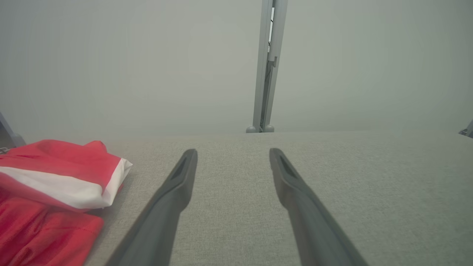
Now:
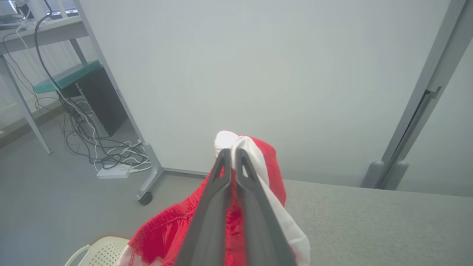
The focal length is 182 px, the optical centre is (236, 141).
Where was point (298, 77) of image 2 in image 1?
[167, 49]
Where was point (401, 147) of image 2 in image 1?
[264, 112]
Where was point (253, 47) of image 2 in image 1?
[119, 19]
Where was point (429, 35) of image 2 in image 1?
[257, 14]
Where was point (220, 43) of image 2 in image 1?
[85, 13]
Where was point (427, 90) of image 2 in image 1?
[268, 60]
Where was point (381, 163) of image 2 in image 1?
[253, 128]
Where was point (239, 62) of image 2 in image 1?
[108, 34]
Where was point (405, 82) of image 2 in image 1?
[251, 54]
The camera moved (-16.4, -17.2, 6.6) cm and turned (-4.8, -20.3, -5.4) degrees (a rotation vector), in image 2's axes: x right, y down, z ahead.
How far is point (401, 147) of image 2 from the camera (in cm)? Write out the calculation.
In image 1: (264, 112)
Lens distortion: too large to triangulate
Estimated depth ~ 57.0 cm
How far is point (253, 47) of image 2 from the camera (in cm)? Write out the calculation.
In image 1: (119, 19)
Lens distortion: too large to triangulate
Estimated depth ~ 50.5 cm
